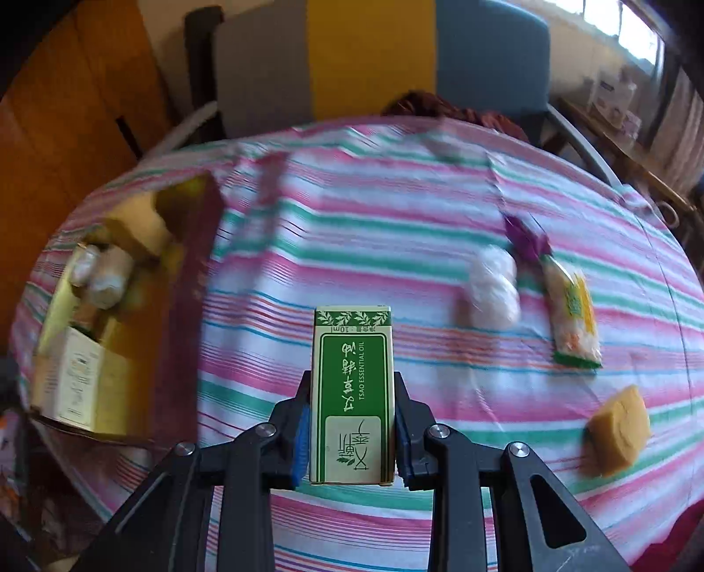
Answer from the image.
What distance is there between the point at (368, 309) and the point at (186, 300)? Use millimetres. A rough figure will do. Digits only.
138

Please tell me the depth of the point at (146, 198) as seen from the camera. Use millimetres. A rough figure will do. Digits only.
210

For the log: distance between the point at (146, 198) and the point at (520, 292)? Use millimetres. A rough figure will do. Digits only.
380

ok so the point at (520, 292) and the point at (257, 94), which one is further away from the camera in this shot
point at (257, 94)

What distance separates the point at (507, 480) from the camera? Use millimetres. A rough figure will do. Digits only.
58

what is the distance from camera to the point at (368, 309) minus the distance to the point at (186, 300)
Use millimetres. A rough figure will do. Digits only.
-61

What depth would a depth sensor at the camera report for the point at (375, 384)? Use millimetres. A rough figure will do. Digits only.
94

